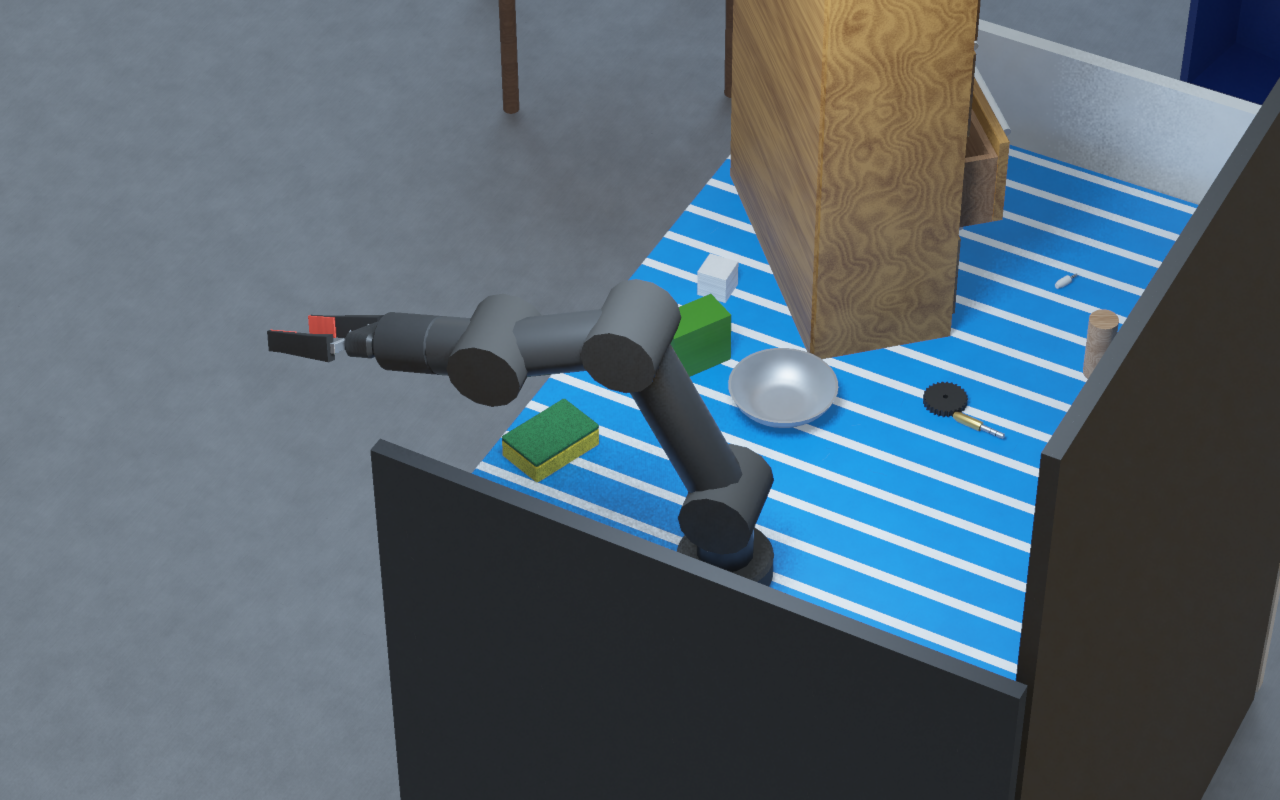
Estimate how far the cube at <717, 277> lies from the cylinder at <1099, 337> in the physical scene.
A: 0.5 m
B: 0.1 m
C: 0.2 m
A
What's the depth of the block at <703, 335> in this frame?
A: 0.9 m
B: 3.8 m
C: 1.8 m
B
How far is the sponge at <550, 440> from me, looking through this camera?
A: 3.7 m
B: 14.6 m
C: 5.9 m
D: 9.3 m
A
